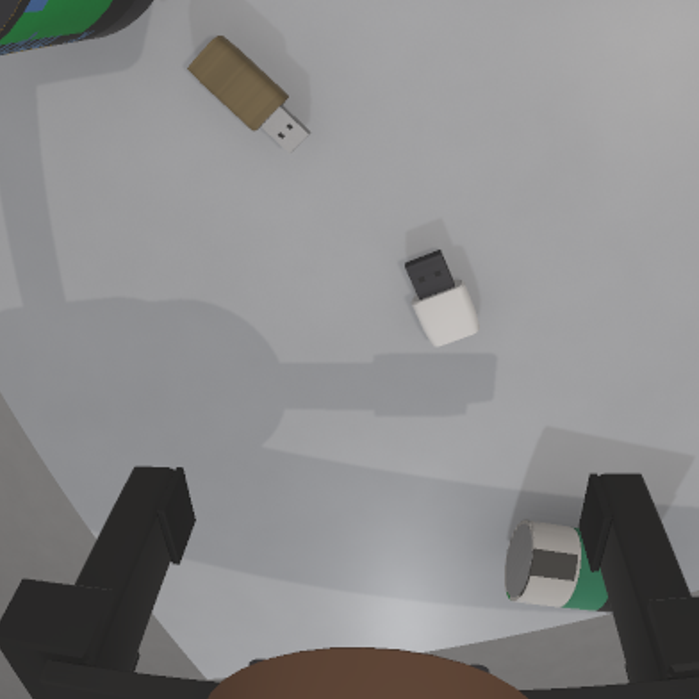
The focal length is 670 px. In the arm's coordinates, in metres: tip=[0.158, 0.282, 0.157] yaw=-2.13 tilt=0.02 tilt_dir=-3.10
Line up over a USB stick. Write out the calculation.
USB stick: pixel (441, 300)
Where the gripper would land: (390, 365)
Error right in the picture ≈ 0.016 m
Error up in the picture ≈ 0.028 m
Picture right, in the arm's axes = (cos(yaw), sin(yaw)) = (cos(-2.13), sin(-2.13)) = (-0.531, -0.848)
Picture up, in the arm's axes = (-sin(yaw), cos(yaw)) = (0.848, -0.531)
Move = error right × picture right + error up × picture up = 0.016 × (-0.531, -0.848) + 0.028 × (0.848, -0.531) = (0.015, -0.028) m
Target = tip + move = (0.158, 0.282) + (0.015, -0.028) = (0.173, 0.254) m
Length of the move = √(0.015² + (-0.028)²) = 0.032 m
Already lined up (within 0.02 m)? 0.032 ≥ 0.02, so no
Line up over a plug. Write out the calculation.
Plug: pixel (248, 91)
Where the gripper would land: (390, 365)
Error right in the picture ≈ -0.039 m
Error up in the picture ≈ 0.093 m
Picture right, in the arm's axes = (cos(yaw), sin(yaw)) = (cos(-2.13), sin(-2.13)) = (-0.531, -0.848)
Picture up, in the arm's axes = (-sin(yaw), cos(yaw)) = (0.848, -0.531)
Move = error right × picture right + error up × picture up = -0.039 × (-0.531, -0.848) + 0.093 × (0.848, -0.531) = (0.100, -0.016) m
Target = tip + move = (0.158, 0.282) + (0.100, -0.016) = (0.258, 0.266) m
Length of the move = √(0.100² + (-0.016)²) = 0.101 m
Already lined up (within 0.02 m)? 0.101 ≥ 0.02, so no
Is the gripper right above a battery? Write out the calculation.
Battery: pixel (551, 569)
Where the gripper would land: (390, 365)
Error right in the picture ≈ 0.060 m
Error up in the picture ≈ -0.070 m
Picture right, in the arm's axes = (cos(yaw), sin(yaw)) = (cos(-2.13), sin(-2.13)) = (-0.531, -0.848)
Picture up, in the arm's axes = (-sin(yaw), cos(yaw)) = (0.848, -0.531)
Move = error right × picture right + error up × picture up = 0.060 × (-0.531, -0.848) + (-0.070) × (0.848, -0.531) = (-0.091, -0.014) m
Target = tip + move = (0.158, 0.282) + (-0.091, -0.014) = (0.067, 0.268) m
Length of the move = √((-0.091)² + (-0.014)²) = 0.092 m
Lined up (within 0.02 m)? 0.092 ≥ 0.02, so no
